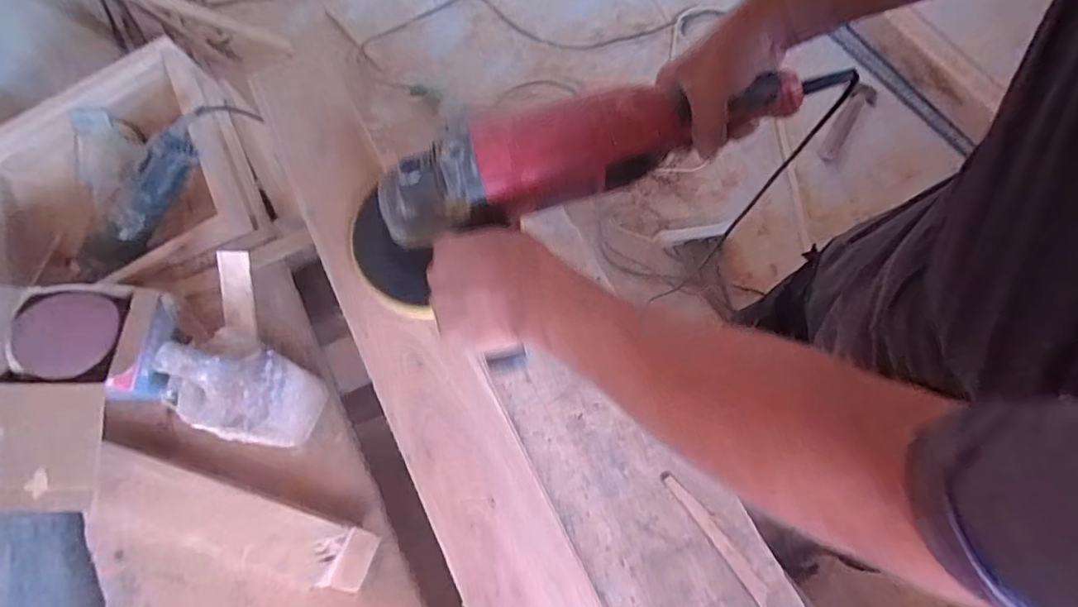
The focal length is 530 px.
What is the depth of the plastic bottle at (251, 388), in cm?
53.9
